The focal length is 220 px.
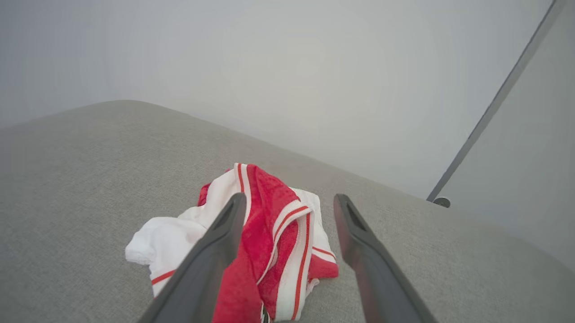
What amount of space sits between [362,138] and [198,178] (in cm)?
43.0

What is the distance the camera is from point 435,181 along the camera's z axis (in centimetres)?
56.5

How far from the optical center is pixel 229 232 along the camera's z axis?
0.084 m

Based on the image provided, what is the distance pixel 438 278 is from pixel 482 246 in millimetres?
139

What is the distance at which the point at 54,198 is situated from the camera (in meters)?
0.267

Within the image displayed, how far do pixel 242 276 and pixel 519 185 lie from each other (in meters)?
0.722

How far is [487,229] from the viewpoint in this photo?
1.240ft

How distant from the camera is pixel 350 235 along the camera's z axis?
0.081 meters

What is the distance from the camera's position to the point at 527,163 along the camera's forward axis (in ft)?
1.666

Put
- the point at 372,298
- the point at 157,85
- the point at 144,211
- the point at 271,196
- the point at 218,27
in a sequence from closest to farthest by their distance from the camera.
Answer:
1. the point at 372,298
2. the point at 271,196
3. the point at 144,211
4. the point at 218,27
5. the point at 157,85

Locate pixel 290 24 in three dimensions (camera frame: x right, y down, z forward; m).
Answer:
(0.009, -0.337, 0.528)

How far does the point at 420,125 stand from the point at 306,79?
302 mm

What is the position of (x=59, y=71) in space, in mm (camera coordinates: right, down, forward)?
(-896, -366, 827)

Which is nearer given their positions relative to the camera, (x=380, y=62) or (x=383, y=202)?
(x=383, y=202)

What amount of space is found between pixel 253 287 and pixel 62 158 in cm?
37.5

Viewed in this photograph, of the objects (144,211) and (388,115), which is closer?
(144,211)

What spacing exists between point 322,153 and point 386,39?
32.2cm

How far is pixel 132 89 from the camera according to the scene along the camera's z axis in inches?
28.54

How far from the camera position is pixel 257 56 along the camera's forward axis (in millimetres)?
599

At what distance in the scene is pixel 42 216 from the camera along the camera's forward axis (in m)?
0.246

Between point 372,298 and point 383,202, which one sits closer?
point 372,298

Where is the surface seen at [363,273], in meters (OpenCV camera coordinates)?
(0.025, 0.036, 0.072)

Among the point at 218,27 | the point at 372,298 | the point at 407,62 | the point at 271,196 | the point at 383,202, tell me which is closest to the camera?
the point at 372,298
